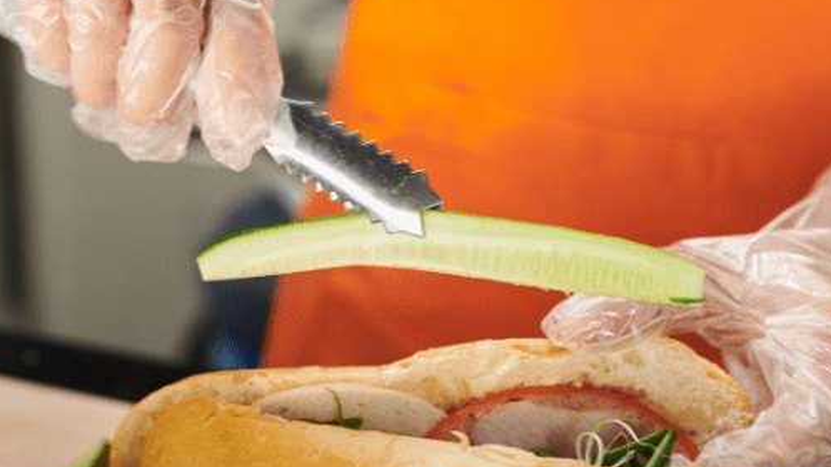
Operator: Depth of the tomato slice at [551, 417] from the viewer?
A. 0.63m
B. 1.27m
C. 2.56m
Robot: A
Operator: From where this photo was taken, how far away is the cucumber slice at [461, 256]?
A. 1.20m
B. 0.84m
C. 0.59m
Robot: C
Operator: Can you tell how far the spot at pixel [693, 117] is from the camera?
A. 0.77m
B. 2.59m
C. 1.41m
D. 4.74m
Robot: A
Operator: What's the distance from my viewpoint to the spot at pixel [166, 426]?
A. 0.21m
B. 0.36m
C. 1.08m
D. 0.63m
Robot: D
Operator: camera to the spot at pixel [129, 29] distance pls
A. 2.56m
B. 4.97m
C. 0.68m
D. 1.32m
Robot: C
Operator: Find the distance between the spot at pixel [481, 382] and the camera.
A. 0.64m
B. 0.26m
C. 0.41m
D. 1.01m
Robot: A
